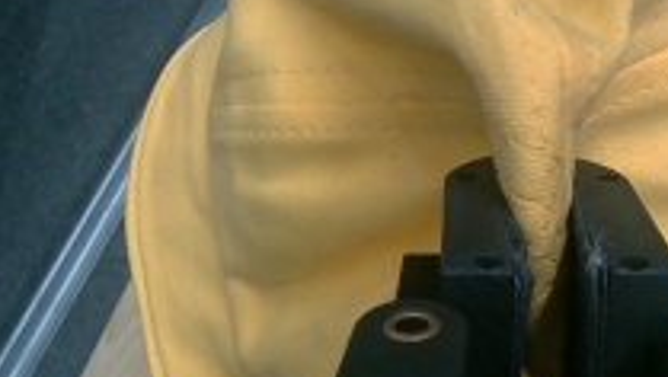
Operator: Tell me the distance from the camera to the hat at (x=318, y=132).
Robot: around 0.14 meters
